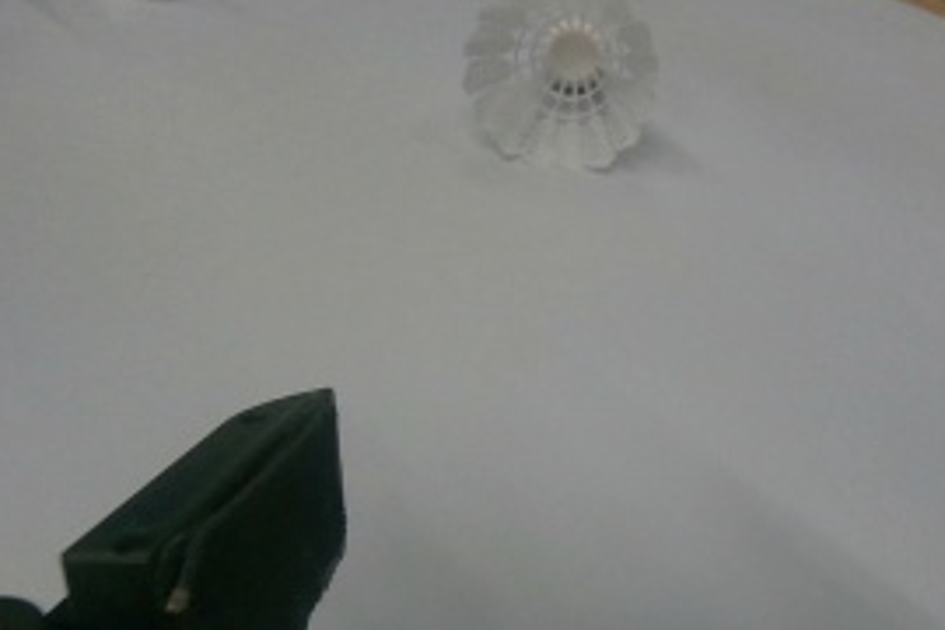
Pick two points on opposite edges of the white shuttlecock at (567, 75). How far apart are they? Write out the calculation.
Real span: about 6.4 cm
Opposite edges: (467, 75), (656, 75)
Apparent span = 656 - 467 = 189 px
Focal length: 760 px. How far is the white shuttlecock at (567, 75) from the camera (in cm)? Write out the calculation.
Depth = focal length * real span / apparent span = 760 * 6.4 / 189 = 25.7 cm
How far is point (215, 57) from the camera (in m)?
0.299
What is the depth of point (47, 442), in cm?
17.4
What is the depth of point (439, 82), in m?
0.300
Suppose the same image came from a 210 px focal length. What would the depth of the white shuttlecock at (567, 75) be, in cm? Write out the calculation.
Depth = focal length * real span / apparent span = 210 * 6.4 / 189 = 7.1 cm
